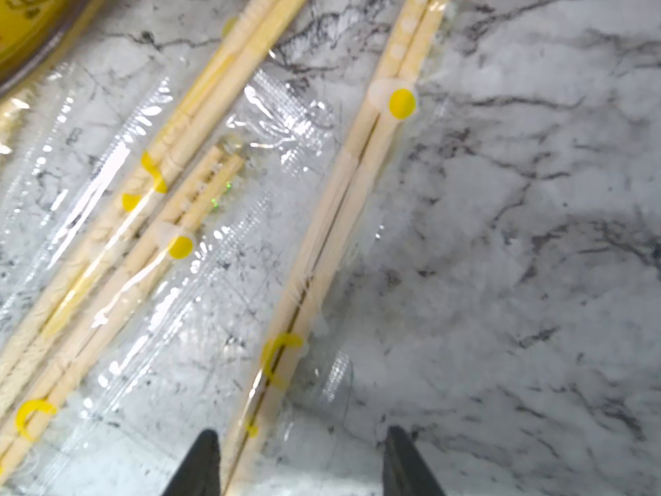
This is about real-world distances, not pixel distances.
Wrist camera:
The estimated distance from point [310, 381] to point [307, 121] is 0.06 meters.
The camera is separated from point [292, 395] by 0.12 meters.
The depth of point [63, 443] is 0.12 meters.
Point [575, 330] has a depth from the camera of 0.11 meters.
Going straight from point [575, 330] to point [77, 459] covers 0.13 meters.
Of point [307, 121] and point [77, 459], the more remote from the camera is point [77, 459].
